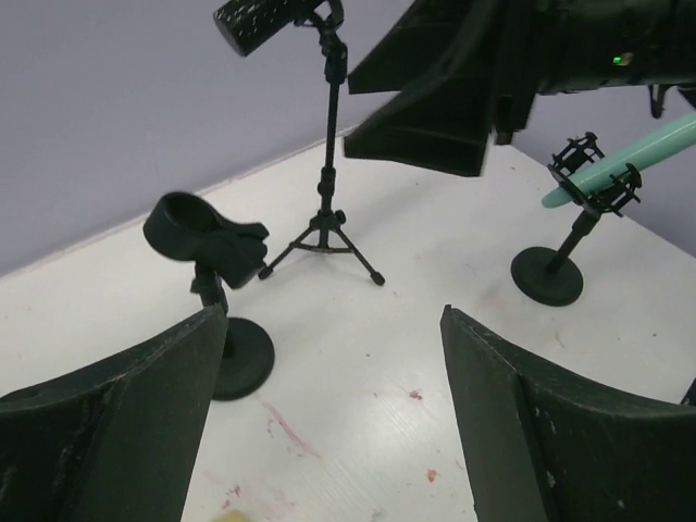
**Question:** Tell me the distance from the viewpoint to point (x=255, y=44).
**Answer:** 34 centimetres.

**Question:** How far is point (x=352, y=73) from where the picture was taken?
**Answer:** 27 centimetres.

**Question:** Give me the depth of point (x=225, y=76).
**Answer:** 63 centimetres.

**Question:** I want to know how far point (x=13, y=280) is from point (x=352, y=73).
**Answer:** 57 centimetres.

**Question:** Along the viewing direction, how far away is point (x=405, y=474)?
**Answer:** 47 centimetres.

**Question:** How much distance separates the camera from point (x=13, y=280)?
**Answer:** 58 centimetres.

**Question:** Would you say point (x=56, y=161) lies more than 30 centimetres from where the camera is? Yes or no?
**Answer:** Yes.

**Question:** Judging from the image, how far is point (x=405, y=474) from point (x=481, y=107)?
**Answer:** 40 centimetres.

